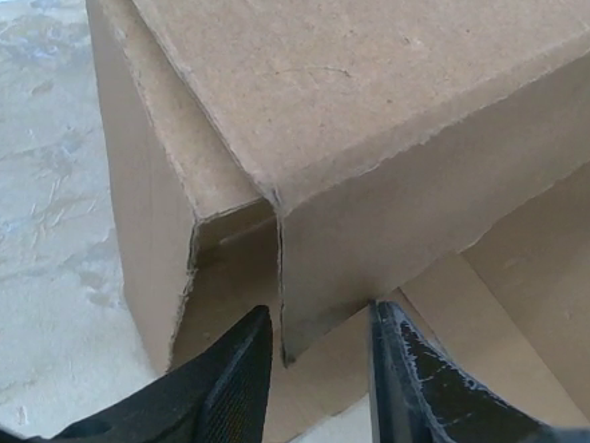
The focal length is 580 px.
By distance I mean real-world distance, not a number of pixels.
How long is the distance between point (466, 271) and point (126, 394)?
0.715 feet

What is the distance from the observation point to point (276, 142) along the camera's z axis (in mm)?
95

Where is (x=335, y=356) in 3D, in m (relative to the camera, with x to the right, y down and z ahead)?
(0.026, 0.083, 0.353)

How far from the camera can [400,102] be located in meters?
0.102

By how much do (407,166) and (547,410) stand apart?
294 millimetres

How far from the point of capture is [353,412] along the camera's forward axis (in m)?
0.343

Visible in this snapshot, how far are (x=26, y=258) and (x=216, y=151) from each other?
275mm

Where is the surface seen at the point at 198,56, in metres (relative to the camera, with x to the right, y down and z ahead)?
(-0.016, -0.028, 0.101)

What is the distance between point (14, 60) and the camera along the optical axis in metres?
0.373

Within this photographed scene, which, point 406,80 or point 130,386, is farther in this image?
point 130,386

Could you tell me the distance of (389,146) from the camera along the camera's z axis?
0.328ft

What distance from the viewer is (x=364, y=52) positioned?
0.107 m

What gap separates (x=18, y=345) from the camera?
318 mm

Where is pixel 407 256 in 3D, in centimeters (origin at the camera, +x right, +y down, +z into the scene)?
(2.9, 0.9, 14.5)

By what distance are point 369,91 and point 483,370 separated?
0.292 m

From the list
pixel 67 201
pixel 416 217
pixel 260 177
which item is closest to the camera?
pixel 260 177

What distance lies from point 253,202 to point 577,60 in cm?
7.8

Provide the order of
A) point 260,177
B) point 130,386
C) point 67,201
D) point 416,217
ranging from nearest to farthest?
point 260,177 → point 416,217 → point 130,386 → point 67,201

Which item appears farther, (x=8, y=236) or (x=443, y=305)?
(x=443, y=305)

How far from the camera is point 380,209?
0.114m

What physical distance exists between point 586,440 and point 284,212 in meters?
0.066

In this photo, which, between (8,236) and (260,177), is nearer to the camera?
(260,177)

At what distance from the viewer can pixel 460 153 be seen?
0.117 meters
